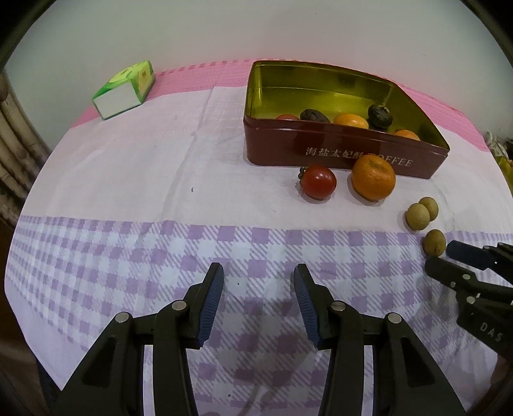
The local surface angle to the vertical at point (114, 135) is 90 degrees.
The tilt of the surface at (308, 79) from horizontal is 90 degrees.
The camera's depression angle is 60 degrees.
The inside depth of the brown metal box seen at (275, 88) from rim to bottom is 5 centimeters.
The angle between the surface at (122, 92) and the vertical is 2 degrees.
